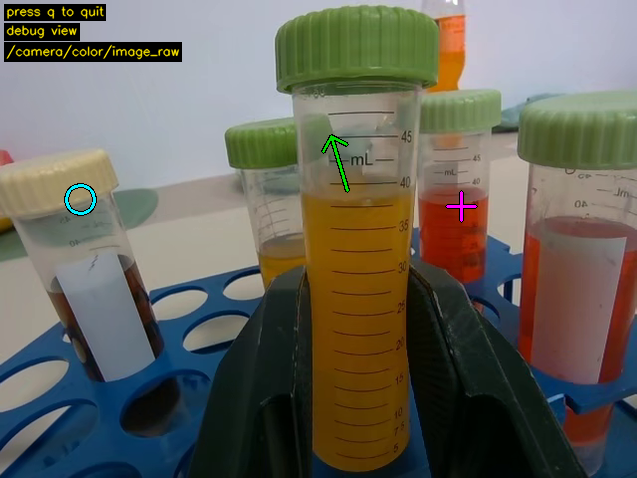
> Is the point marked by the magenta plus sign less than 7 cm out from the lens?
no
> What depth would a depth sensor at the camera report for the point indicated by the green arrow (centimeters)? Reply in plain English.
Roughly 7.9 cm.
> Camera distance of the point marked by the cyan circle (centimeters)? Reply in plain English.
About 11.6 cm.
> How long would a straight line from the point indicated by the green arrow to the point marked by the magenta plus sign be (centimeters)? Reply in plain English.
About 9.7 cm, straight-line.
